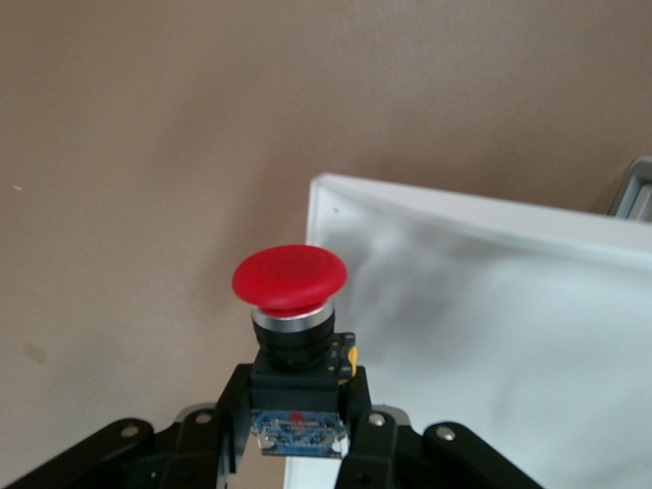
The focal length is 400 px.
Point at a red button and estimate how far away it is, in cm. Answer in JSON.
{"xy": [288, 280], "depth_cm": 12.7}
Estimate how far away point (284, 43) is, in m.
0.30
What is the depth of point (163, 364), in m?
0.45
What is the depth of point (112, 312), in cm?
43.6
